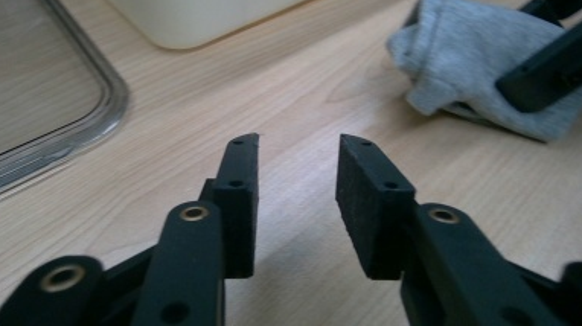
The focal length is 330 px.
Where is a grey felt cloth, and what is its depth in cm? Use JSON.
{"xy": [465, 40], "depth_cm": 14.2}
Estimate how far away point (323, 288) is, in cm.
11.3
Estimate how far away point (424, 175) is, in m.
0.142
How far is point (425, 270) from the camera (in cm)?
6.3
